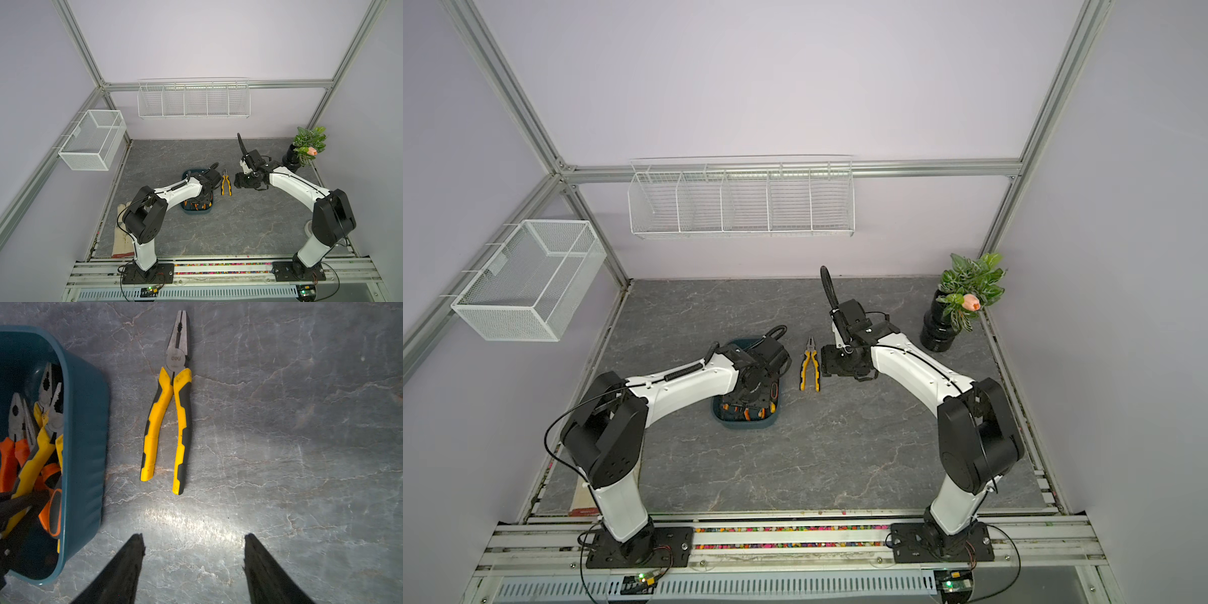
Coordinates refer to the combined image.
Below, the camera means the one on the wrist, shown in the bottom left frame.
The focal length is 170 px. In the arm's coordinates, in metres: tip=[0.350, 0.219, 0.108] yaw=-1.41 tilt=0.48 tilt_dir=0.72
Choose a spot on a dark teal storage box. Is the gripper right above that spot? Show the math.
Dark teal storage box: pixel (84, 433)
Where the gripper would land: (214, 492)
Gap right in the image ≈ -0.130 m
Gap up in the image ≈ 0.060 m
Image right, in the arm's axes = (cos(yaw), sin(yaw)) = (cos(-1.41), sin(-1.41)) = (0.160, -0.987)
Image up, in the arm's axes = (-sin(yaw), cos(yaw)) = (0.987, 0.160)
Move = gap right × image right + gap up × image up = -0.130 × (0.160, -0.987) + 0.060 × (0.987, 0.160) = (0.038, 0.138) m
New position = tip + move = (0.350, 0.219) + (0.038, 0.138) = (0.388, 0.357) m
Length of the move = √(0.038² + 0.138²) = 0.143 m
Lined up (within 0.02 m)? 0.143 ≥ 0.02, so no
